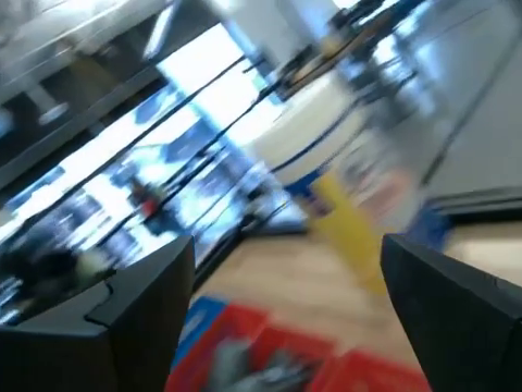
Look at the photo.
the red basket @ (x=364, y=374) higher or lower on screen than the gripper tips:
lower
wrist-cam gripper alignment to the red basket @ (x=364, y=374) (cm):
right 6.4 / down 15.5
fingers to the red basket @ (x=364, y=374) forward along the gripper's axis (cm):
9.8
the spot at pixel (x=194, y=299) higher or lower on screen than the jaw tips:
lower
